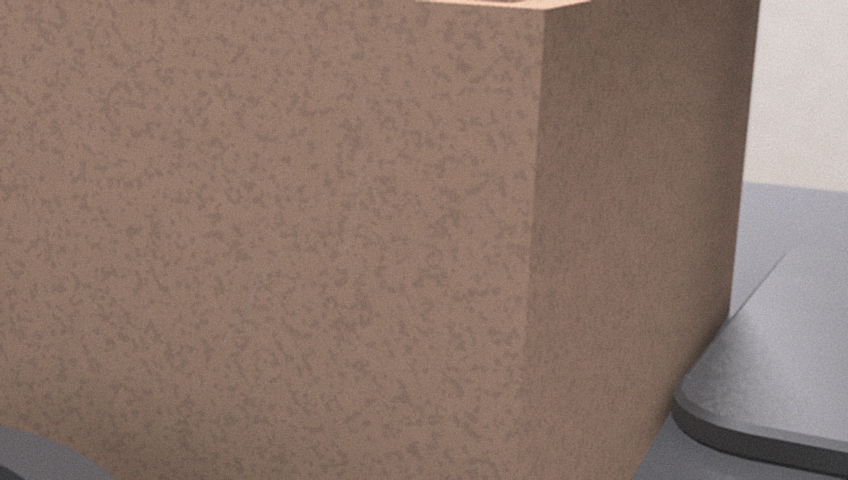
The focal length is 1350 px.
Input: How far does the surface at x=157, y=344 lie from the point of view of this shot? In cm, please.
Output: about 24.9 cm
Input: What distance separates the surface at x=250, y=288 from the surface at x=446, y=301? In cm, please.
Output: about 3.7 cm
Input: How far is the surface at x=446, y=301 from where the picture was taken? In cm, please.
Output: about 22.6 cm
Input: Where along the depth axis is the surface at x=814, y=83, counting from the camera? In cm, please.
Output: about 353.5 cm
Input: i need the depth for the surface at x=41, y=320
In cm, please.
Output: about 25.8 cm
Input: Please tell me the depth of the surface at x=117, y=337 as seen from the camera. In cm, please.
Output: about 25.2 cm
